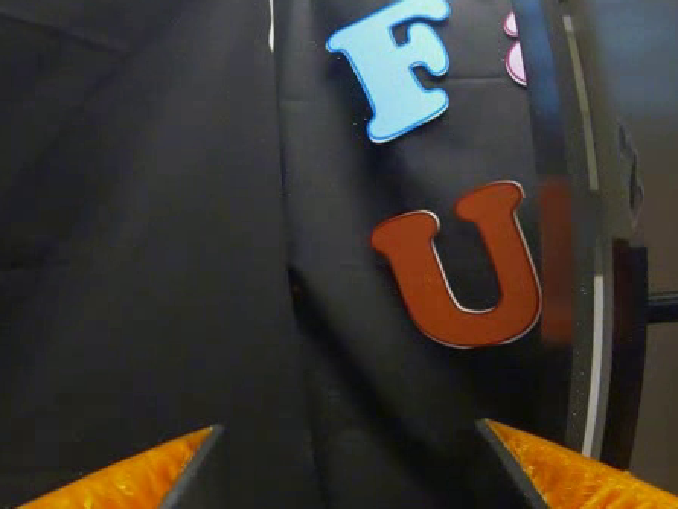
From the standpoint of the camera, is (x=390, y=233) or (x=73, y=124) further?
(x=390, y=233)

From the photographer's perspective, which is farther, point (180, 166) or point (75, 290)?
point (180, 166)

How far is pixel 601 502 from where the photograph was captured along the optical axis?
90mm

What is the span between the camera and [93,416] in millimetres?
606

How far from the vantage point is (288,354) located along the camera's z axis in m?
0.984

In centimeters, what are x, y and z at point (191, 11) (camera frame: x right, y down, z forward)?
(-26.1, -46.7, 72.5)

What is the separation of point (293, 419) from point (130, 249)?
0.551 metres

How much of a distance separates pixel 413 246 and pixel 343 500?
0.719 m

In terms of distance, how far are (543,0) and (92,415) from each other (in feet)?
2.486

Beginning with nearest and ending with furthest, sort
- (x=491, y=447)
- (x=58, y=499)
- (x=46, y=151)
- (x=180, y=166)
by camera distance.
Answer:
(x=58, y=499) → (x=491, y=447) → (x=46, y=151) → (x=180, y=166)

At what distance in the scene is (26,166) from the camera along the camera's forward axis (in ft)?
1.706

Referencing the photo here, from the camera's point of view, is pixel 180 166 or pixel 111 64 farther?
pixel 180 166

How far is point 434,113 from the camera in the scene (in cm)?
91.0

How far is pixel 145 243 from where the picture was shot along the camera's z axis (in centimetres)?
69.2

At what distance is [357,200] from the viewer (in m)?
0.981

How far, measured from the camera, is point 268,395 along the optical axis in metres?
0.928

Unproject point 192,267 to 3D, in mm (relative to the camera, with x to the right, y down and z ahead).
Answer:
(-236, 26, 772)

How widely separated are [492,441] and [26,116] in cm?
63.3

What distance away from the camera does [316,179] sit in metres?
0.977

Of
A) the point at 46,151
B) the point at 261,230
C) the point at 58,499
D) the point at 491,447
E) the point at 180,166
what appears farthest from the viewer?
the point at 261,230

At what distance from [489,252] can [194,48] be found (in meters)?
0.676

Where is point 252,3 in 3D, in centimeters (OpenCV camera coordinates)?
(-18.2, -56.8, 86.5)

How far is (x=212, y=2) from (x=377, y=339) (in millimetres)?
812
